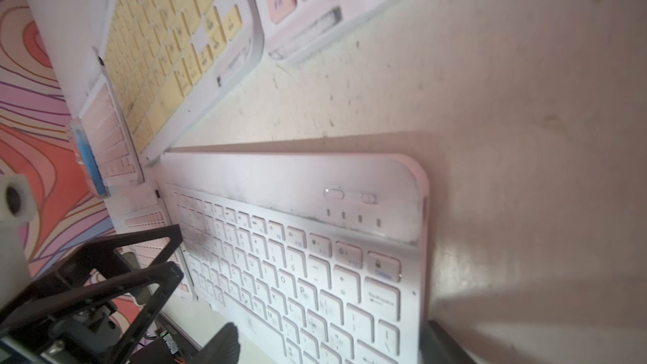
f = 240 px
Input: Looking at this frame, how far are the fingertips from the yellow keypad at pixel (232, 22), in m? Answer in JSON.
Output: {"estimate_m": 0.147}
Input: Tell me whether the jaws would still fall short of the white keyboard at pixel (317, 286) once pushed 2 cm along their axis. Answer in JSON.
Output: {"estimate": true}
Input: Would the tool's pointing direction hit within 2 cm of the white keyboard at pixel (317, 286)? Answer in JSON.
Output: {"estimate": true}
